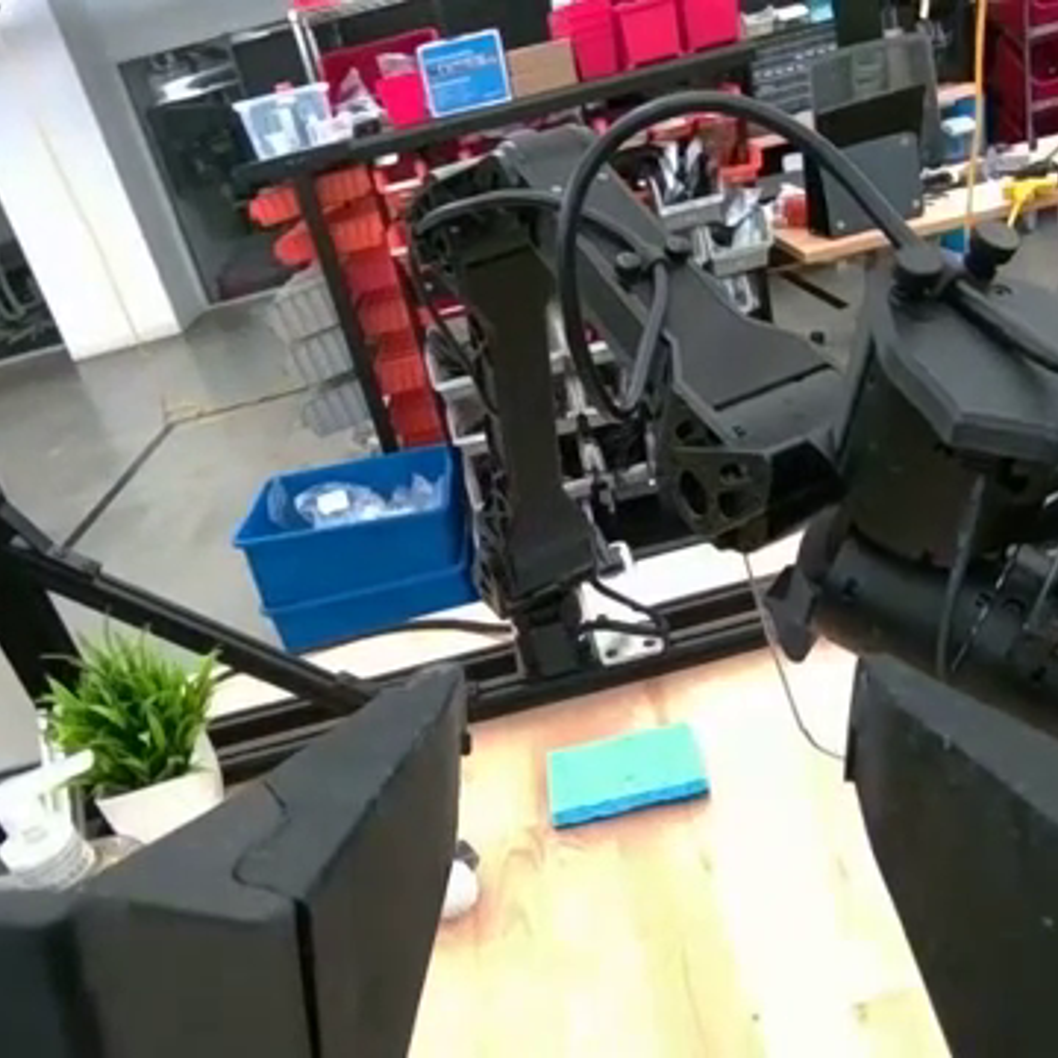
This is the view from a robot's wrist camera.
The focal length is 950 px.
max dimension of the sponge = 104mm
